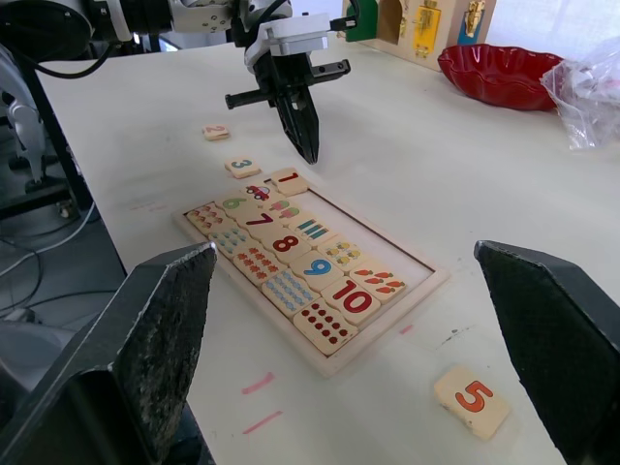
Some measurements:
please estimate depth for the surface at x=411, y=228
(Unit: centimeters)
32.2 centimeters

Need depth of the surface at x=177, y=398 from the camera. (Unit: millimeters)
75 millimeters

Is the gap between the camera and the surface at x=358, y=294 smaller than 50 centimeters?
Yes

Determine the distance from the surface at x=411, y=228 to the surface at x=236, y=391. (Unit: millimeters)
194 millimeters

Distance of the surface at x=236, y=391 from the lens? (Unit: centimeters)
20.6 centimeters

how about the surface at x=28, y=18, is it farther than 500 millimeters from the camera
No

